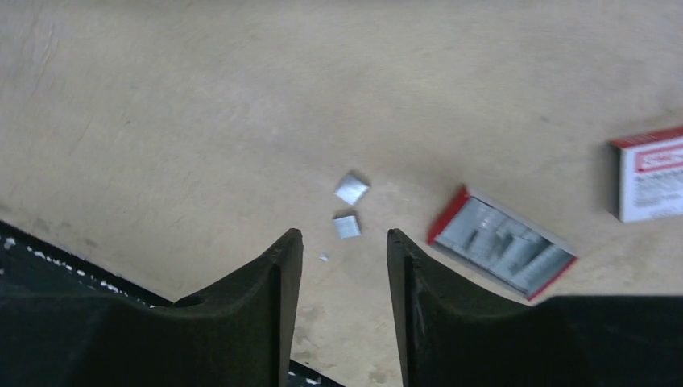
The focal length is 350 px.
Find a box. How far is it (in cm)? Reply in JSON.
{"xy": [648, 153], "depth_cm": 14.8}
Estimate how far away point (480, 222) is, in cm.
17.6
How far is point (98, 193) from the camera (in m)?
0.219
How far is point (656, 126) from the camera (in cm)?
15.7
